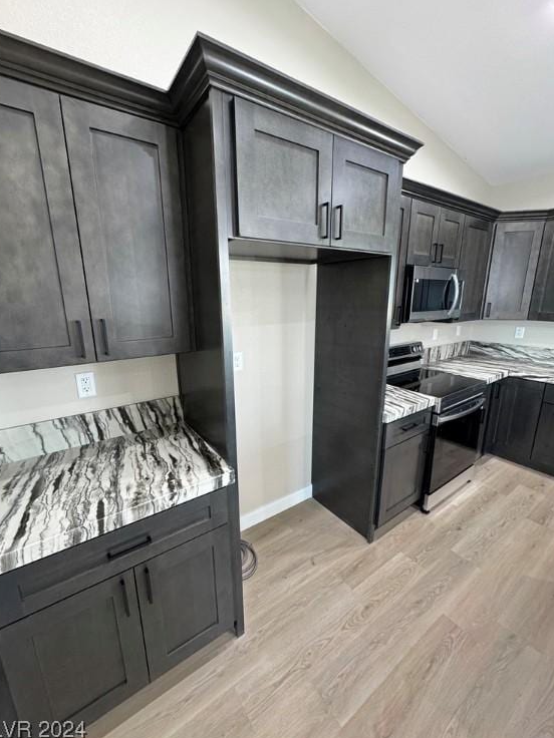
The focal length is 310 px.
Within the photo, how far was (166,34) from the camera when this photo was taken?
141cm

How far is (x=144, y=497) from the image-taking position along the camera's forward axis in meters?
1.12

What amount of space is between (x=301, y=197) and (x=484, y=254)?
2.51 meters

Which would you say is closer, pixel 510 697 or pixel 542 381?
pixel 510 697

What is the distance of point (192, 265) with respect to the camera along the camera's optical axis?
4.45 feet

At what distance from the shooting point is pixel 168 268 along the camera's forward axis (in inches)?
51.9

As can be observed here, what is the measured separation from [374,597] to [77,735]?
147cm

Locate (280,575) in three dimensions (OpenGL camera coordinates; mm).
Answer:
(20, -1284, -1928)

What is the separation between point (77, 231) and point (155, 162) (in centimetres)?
41

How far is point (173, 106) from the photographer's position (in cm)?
118

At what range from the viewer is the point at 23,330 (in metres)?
1.08

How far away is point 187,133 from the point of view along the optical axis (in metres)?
1.23

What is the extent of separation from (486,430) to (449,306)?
1.43 meters

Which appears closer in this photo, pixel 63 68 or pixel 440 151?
pixel 63 68

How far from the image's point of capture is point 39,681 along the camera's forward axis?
1.03 meters

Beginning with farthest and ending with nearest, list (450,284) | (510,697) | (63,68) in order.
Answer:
(450,284), (510,697), (63,68)

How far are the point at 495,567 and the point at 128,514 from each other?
2.23 metres

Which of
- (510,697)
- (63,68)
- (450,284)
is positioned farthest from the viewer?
(450,284)

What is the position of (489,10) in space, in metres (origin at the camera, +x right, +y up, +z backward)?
(1.09, 1.84, -1.58)

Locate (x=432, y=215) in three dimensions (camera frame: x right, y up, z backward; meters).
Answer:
(1.17, 1.17, -2.34)

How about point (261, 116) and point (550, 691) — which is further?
point (550, 691)

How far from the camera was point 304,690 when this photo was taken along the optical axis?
1377mm

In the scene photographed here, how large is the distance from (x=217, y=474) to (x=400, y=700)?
1271mm
